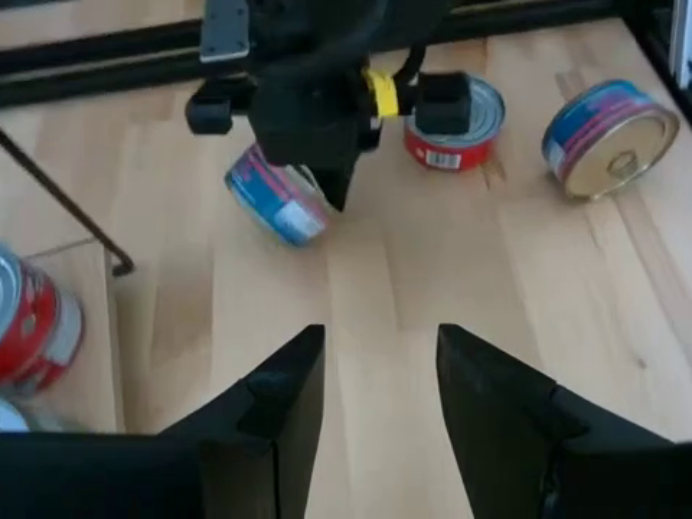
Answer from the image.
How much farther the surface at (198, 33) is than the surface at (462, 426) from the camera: 16.4 in.
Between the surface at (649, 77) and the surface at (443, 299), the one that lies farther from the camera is the surface at (649, 77).
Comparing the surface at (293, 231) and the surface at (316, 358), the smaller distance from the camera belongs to the surface at (316, 358).
